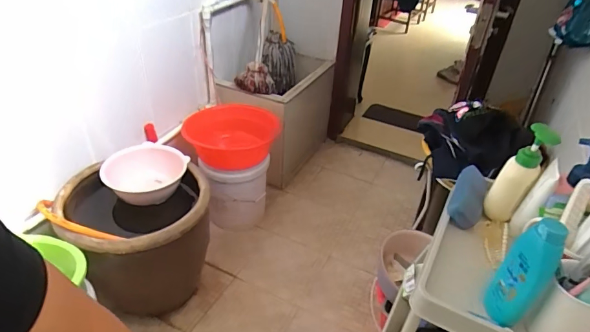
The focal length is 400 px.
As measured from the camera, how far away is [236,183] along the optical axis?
1968 millimetres

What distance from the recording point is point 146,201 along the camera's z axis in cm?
138.9

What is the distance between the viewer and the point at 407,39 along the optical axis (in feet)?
8.605

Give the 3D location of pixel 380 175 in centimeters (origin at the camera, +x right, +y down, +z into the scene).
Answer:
(49.6, 5.6, 230.0)

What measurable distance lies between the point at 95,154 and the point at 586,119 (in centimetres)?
169.3

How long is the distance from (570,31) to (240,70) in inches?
50.49

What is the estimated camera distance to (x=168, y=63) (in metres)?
1.618

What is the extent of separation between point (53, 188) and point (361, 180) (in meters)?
1.550

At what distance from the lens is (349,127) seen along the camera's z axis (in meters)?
2.569

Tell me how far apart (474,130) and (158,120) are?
129.5 cm

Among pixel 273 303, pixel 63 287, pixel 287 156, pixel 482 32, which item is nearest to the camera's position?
pixel 63 287

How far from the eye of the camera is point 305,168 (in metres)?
2.471

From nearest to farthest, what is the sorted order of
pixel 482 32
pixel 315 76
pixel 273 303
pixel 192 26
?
pixel 482 32, pixel 192 26, pixel 273 303, pixel 315 76

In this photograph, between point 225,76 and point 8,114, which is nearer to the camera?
point 8,114

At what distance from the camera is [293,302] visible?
5.863 feet

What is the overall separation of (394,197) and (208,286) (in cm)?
108.3

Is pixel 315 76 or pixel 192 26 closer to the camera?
pixel 192 26

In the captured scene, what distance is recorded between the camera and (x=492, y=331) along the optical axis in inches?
20.53

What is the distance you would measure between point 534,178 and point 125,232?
1.368 metres

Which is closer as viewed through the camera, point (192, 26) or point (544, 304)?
point (544, 304)

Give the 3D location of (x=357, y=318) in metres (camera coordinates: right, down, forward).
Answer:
(0.271, 0.659, 1.695)

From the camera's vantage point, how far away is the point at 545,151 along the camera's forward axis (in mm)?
621

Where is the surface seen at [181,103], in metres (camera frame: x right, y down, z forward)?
(-0.508, -0.277, 1.777)
